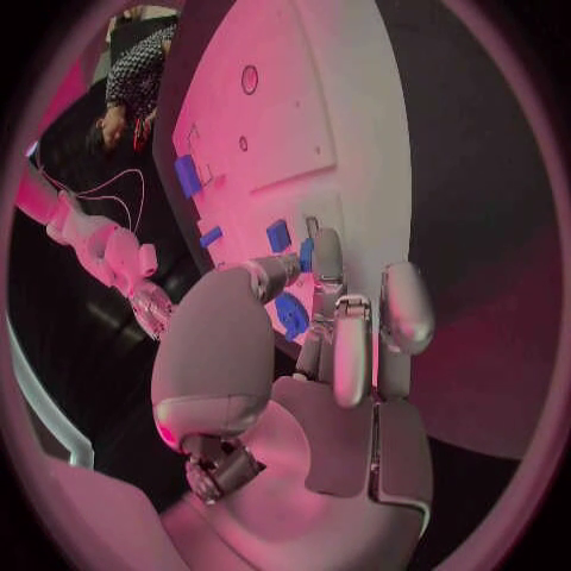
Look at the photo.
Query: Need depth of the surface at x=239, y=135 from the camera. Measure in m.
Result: It's 0.130 metres away.
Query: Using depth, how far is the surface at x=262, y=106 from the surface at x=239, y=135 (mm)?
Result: Around 39 millimetres.
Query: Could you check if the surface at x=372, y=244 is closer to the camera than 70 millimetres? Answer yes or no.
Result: No.
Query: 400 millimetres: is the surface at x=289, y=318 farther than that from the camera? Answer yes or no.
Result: No.
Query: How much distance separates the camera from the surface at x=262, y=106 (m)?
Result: The surface at x=262, y=106 sits about 0.101 metres away.
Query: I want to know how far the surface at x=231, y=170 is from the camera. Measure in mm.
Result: 168 millimetres.
